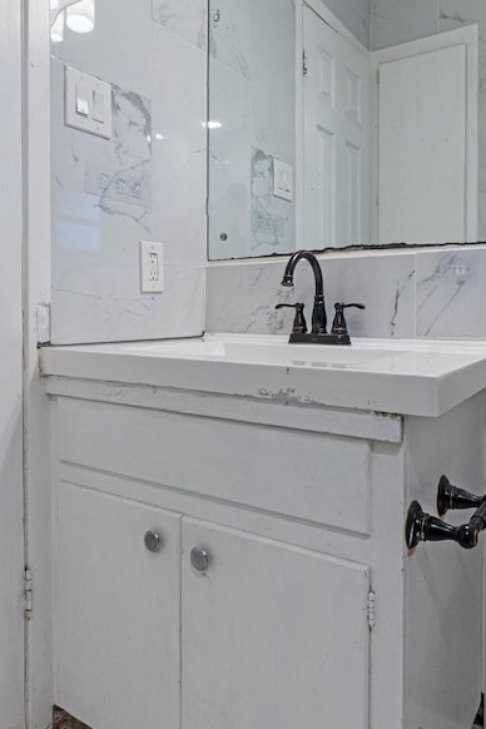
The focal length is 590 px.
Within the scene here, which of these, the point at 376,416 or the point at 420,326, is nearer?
the point at 376,416

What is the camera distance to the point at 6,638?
1166mm

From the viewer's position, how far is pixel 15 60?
1.10 metres

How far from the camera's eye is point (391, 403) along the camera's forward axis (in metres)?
0.73

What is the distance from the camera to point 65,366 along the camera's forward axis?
1145mm

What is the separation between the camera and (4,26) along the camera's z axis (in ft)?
3.54

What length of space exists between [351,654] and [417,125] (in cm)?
109

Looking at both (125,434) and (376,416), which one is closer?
(376,416)

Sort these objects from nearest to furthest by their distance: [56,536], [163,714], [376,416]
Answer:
[376,416] < [163,714] < [56,536]

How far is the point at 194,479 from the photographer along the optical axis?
3.13 ft

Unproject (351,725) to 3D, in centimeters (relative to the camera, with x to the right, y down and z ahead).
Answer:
(14, 48, 81)

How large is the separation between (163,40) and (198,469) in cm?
109

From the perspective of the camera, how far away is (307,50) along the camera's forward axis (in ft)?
4.87

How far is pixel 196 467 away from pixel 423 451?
13.8 inches

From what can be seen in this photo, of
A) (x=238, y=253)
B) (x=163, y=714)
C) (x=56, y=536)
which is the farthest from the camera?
(x=238, y=253)

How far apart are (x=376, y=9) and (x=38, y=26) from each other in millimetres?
769

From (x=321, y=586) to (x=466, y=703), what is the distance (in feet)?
1.82

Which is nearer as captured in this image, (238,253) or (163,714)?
(163,714)

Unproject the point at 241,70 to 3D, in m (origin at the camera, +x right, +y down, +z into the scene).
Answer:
(0.00, -0.80, 1.58)

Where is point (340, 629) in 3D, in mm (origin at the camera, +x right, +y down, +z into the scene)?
(130, 355, 809)

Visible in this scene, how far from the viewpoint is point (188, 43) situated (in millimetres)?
1519

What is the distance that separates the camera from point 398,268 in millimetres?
1309

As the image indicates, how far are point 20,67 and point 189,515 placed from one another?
2.94 feet
